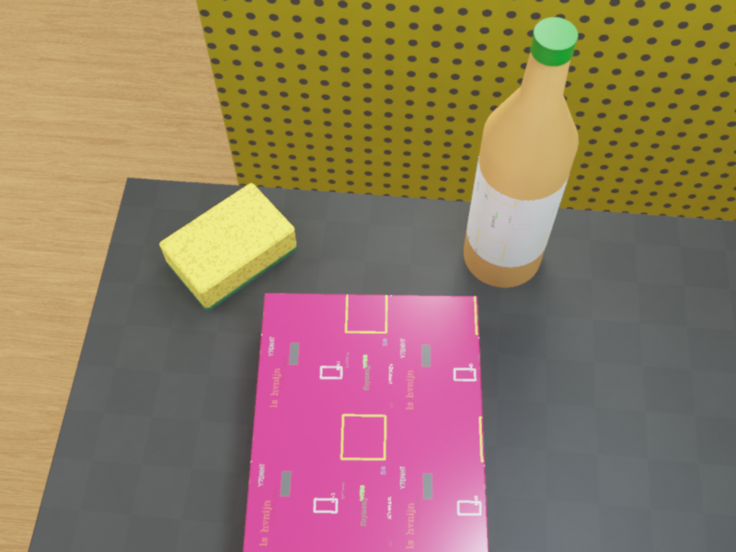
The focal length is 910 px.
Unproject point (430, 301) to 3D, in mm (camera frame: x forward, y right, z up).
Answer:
(805, 55, -22)

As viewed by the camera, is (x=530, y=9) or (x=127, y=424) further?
(x=530, y=9)

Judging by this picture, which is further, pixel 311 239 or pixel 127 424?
pixel 311 239

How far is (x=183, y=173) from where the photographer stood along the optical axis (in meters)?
2.03

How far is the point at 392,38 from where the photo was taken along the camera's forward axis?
1.22 m

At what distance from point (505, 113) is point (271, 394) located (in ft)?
0.98

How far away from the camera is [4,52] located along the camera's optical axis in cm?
220.7

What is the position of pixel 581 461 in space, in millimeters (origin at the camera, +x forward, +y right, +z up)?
(788, 186, -161)

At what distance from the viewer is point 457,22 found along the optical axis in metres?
1.19

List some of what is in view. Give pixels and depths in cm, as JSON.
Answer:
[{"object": "bottle", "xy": [523, 165], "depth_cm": 70.4}, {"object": "sponge", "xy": [229, 246], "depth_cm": 85.0}]

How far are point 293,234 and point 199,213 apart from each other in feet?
0.37

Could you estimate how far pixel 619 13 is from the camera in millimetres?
1148

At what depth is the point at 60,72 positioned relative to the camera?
217.6cm

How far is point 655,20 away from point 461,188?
455mm

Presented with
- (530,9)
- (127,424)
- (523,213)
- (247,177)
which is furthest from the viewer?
(247,177)

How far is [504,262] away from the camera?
830 mm

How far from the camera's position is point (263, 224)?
2.826 feet

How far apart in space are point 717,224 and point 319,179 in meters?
0.77
